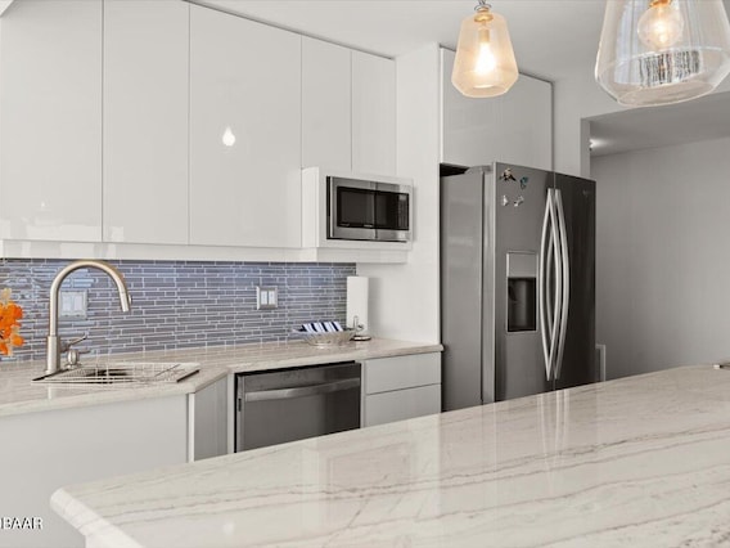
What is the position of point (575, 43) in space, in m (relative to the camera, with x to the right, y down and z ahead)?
(1.09, -1.20, 3.53)

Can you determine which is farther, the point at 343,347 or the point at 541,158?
the point at 541,158

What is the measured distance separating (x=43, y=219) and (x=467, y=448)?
1858mm

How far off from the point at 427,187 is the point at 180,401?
6.04 ft

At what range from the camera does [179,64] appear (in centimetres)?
283

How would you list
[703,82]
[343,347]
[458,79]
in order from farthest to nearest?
1. [343,347]
2. [458,79]
3. [703,82]

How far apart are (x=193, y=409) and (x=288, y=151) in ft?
4.60

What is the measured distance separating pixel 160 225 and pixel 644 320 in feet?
15.0

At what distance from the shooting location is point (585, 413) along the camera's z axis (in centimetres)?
175

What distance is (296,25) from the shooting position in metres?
3.20

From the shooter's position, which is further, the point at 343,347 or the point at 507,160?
the point at 507,160

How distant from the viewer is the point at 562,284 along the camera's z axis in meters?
3.60

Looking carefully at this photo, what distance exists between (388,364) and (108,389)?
144 cm

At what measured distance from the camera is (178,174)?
281 centimetres

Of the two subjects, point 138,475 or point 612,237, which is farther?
point 612,237

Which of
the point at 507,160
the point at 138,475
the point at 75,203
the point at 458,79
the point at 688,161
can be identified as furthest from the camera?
the point at 688,161

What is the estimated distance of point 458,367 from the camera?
3.46m

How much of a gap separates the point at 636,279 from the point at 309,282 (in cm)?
354

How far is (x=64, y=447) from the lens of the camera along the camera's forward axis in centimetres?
201

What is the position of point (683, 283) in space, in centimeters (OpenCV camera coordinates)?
(265, 8, 569)

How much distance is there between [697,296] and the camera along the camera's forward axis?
18.4 feet

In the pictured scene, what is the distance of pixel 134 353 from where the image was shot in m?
3.00

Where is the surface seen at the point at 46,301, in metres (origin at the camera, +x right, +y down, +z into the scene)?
(-1.31, 0.11, 2.75)
